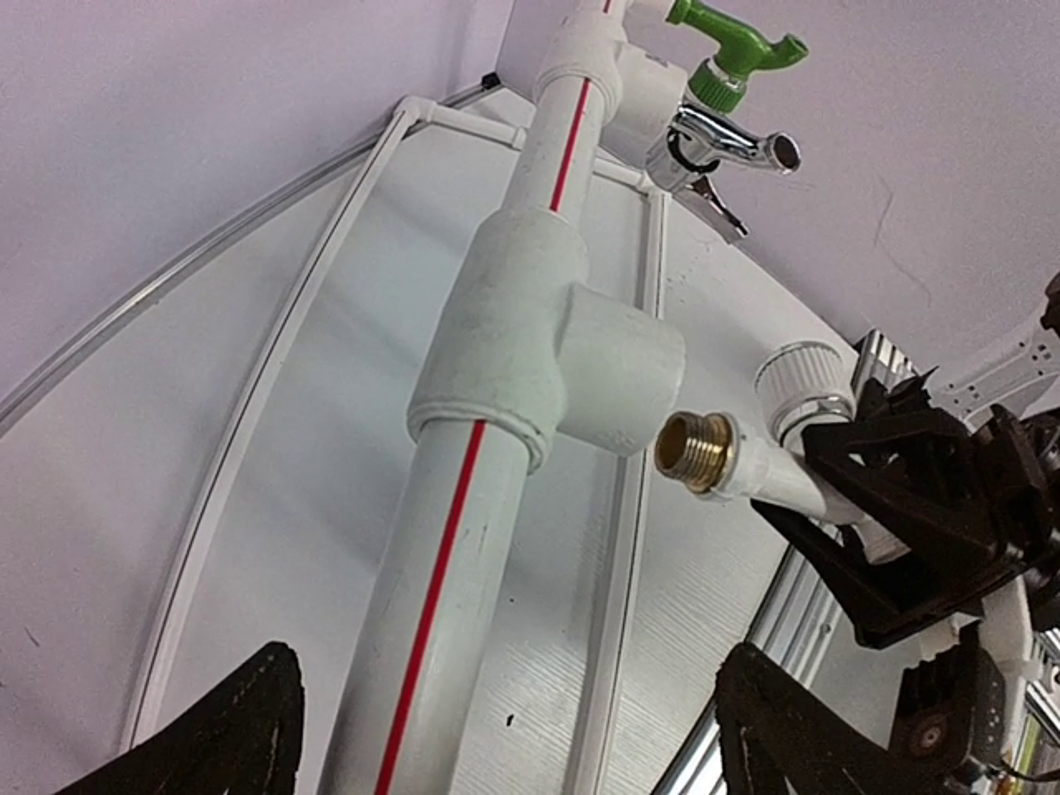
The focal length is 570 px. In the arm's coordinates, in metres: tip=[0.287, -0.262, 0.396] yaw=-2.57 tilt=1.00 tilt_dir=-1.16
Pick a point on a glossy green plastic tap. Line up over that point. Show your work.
Glossy green plastic tap: at (719, 81)
Spot straight below the gripper: (399, 682)
Error right in the picture ≈ 0.153 m
Error up in the picture ≈ 0.351 m
Picture right, in the arm's axes = (cos(yaw), sin(yaw)) = (cos(-2.57), sin(-2.57)) = (-0.841, -0.541)
Picture up, in the arm's axes = (-sin(yaw), cos(yaw)) = (0.541, -0.841)
Move = error right * picture right + error up * picture up = 0.153 * (-0.841, -0.541) + 0.351 * (0.541, -0.841) = (0.061, -0.378) m
Target = tip + move = (0.287, -0.262) + (0.061, -0.378) = (0.348, -0.640) m
Length of the move = sqrt(0.061^2 + (-0.378)^2) = 0.383 m
Lined up to begin with (within 0.02 m)? 0.383 >= 0.02, so no
